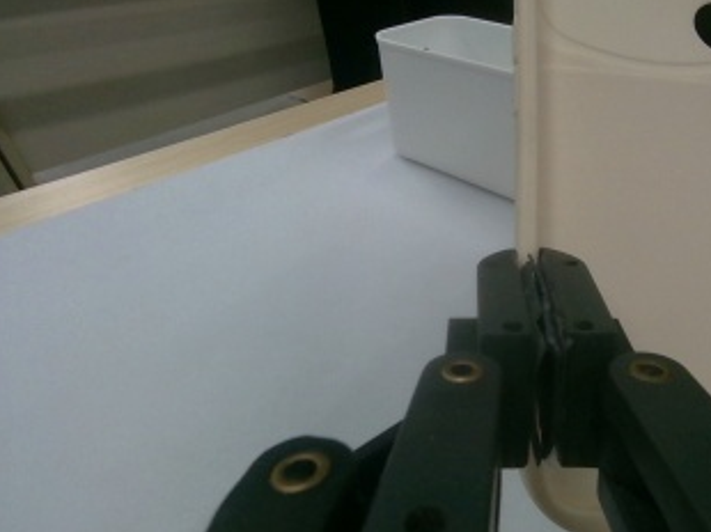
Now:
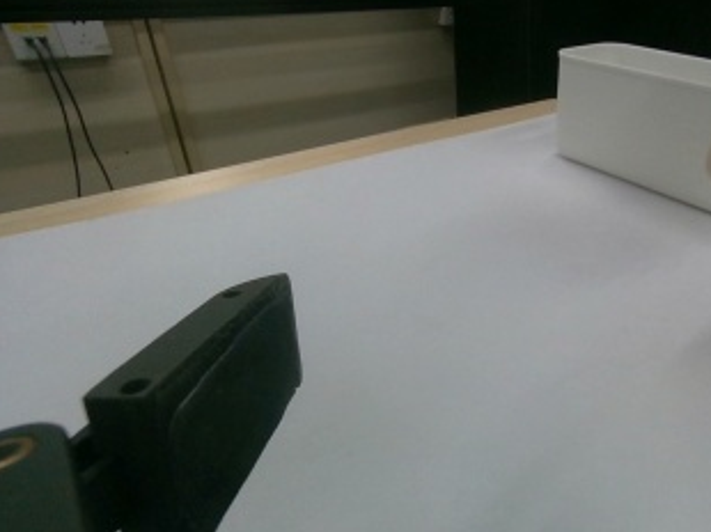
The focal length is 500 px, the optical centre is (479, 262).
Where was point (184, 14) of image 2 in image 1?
out of view
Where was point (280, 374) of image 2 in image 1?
on the gripper
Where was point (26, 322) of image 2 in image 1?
out of view
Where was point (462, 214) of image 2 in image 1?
[262, 256]
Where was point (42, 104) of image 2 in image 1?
out of view
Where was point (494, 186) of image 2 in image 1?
[311, 209]
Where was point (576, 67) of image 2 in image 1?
[396, 54]
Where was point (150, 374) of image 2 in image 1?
on the gripper
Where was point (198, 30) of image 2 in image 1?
out of view
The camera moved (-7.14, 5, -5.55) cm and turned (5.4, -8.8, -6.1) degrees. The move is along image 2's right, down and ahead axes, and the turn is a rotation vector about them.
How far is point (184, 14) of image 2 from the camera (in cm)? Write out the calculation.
In image 1: out of view, so can't triangulate
Estimated depth ≈ 92.4 cm
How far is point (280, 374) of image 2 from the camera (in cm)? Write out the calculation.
In image 1: it moves with the camera, so can't triangulate
Estimated depth ≈ 8.5 cm
